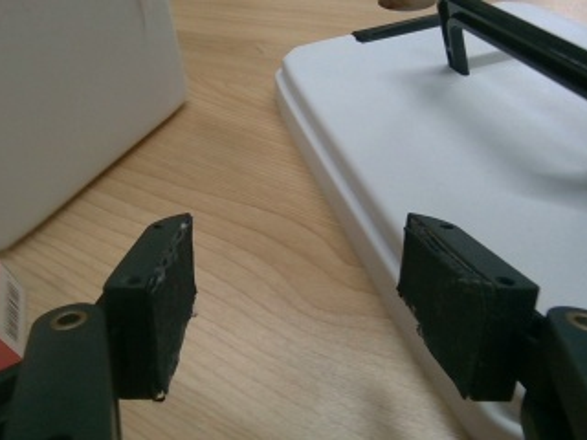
Say how much deeper the spot at 323,35 sits than the black handle at 545,55. [centimeters] Number only.
Answer: 18.0
What's the distance from my viewpoint to the spot at 180,149? [centimeters] Number only.
Answer: 23.0
What's the straight distance from the spot at 426,299 over to the spot at 48,30? [centimeters] Number only.
Answer: 17.6
Taking depth into account, what's the distance between the black handle at 545,55 and the spot at 422,217? [centimeters] Number only.
Answer: 9.4
So how far is the spot at 180,149 from the spot at 454,79? [centimeters] Number only.
Answer: 15.2
Estimate the camera's range to the spot at 426,299. [centimeters] Number only.
Answer: 8.7
Given the spot at 422,217 and the spot at 138,407, return the one closer to the camera.
Answer: spot at 422,217
